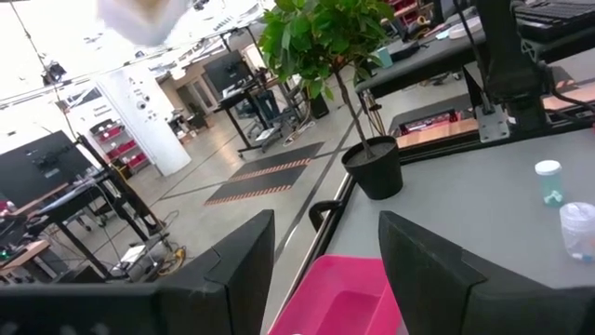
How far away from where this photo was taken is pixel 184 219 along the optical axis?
350.8 cm

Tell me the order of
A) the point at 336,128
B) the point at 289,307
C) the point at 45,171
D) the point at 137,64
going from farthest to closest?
the point at 137,64 > the point at 336,128 > the point at 45,171 > the point at 289,307

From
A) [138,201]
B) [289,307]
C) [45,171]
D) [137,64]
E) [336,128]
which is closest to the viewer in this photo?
[289,307]

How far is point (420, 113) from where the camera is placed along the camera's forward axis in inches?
100.54

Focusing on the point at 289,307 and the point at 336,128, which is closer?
the point at 289,307

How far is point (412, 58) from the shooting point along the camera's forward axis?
0.92 meters

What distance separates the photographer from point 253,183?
11.423 ft

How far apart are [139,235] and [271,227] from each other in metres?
3.40

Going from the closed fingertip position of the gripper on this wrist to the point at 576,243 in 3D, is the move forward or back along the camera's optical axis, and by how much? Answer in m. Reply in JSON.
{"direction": "forward", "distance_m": 0.222}

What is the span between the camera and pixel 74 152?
264.8 cm

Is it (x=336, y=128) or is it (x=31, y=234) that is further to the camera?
(x=336, y=128)

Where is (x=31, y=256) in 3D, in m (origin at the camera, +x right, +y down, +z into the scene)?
(-1.876, 0.600, 2.077)

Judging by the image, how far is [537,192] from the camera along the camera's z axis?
443mm

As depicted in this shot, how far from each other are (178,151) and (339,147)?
314.4 cm

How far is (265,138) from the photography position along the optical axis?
4.42 metres

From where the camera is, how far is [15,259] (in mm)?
2046

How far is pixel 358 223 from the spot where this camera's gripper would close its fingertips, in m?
0.49

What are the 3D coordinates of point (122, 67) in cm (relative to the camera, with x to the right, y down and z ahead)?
(-267.1, -154.0, 447.6)

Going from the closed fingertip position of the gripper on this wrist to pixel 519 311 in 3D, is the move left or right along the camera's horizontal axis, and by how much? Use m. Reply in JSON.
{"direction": "right", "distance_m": 0.024}

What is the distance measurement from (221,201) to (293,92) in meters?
1.81

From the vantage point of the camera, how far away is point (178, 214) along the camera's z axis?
12.163 feet

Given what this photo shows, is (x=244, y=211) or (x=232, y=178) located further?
(x=232, y=178)

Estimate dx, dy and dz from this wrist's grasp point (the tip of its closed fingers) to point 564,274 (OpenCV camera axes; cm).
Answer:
(28.3, 9.6, 22.0)

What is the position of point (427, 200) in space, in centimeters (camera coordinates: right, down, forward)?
(23.1, 5.5, 54.7)

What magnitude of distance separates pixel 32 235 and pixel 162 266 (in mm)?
1054

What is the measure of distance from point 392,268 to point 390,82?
0.91 metres

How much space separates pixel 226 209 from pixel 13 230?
1723 mm
